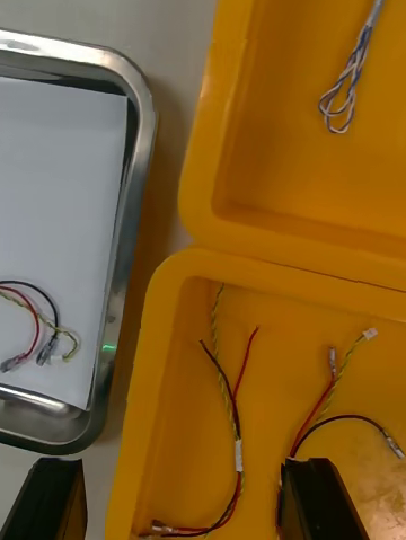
How far away does the spot at (108, 235) sit from the point where this was shot? A rough figure will do.
It's 29 centimeters away.

Report the depth value at the spot at (391, 10). A rough figure will do.
The depth is 25 centimeters.

How far off is the spot at (342, 34) from whoever took this picture? A rough figure will do.
The depth is 25 centimeters.

How far away does the spot at (386, 469) sit from the point where this was shot? A rough figure will do.
That's 31 centimeters.

If I'm looking through this camera, how far away is the spot at (267, 487)? A rough figure will do.
The depth is 32 centimeters.

What is the distance between the camera and the spot at (88, 334)? A rough figure will do.
I'd say 30 centimeters.

